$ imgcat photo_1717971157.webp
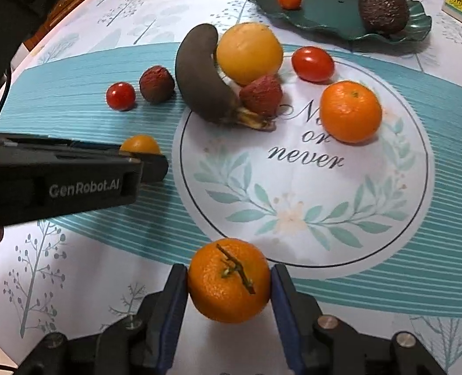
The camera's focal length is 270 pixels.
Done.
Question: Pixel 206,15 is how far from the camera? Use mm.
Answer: I'd say 298 millimeters.

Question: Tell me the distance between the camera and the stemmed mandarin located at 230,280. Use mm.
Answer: I'd estimate 102 millimeters.

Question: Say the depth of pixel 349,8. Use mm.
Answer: 261 millimeters from the camera.

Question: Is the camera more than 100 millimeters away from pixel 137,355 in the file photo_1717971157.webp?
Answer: No

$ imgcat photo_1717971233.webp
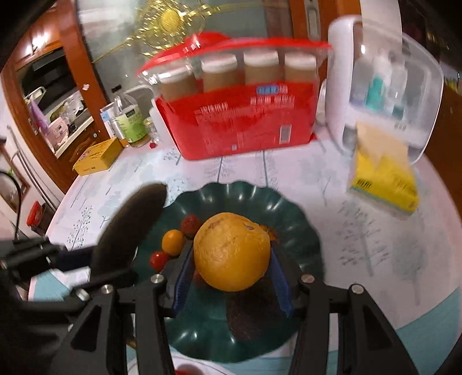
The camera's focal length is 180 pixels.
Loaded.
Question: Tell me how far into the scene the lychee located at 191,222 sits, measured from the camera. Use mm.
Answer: 227 millimeters or so.

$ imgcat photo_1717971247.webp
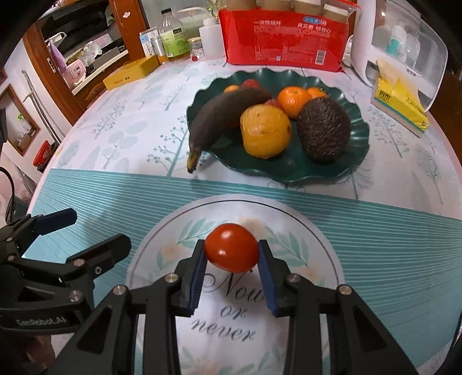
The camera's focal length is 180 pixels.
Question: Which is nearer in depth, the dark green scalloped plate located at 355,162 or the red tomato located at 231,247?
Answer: Looks like the red tomato.

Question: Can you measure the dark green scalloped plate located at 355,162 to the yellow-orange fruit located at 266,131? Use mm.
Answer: Estimated: 100 millimeters.

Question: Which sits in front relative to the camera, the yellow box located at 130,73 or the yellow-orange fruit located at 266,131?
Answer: Closer: the yellow-orange fruit

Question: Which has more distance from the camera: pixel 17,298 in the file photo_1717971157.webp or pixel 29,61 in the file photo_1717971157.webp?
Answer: Pixel 29,61 in the file photo_1717971157.webp, I'd say.

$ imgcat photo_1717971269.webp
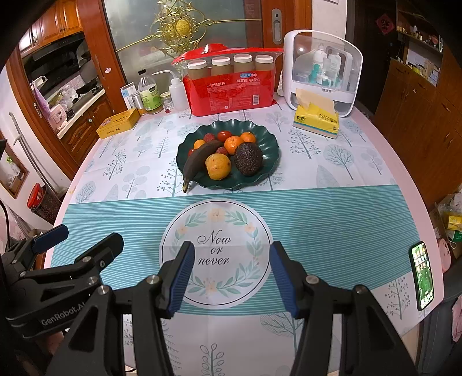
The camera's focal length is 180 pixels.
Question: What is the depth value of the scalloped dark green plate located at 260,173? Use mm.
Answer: The scalloped dark green plate located at 260,173 sits about 356 millimeters away.

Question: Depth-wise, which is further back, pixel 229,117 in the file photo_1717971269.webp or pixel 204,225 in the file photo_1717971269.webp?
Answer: Probably pixel 229,117 in the file photo_1717971269.webp.

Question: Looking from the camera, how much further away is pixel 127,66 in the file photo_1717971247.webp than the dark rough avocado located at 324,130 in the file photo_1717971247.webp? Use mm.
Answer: That's about 230 millimeters.

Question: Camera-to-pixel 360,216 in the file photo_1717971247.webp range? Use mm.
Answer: Approximately 144 millimeters.

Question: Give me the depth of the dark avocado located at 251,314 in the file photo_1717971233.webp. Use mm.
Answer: That's 128 millimeters.

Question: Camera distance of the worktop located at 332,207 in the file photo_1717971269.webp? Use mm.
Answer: I'd say 316 millimeters.

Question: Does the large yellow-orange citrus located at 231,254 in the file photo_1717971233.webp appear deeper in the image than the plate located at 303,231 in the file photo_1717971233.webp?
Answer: No

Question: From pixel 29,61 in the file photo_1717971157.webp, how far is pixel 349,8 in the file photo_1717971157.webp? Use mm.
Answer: Just about 555 millimeters.

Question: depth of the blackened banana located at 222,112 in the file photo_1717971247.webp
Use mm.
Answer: Somewhere near 149 millimeters.

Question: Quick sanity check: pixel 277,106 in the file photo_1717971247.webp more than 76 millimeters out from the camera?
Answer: Yes

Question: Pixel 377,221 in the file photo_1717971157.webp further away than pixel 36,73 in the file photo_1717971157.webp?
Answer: No

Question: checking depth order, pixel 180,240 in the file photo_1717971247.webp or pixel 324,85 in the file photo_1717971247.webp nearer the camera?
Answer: Should be pixel 180,240 in the file photo_1717971247.webp.

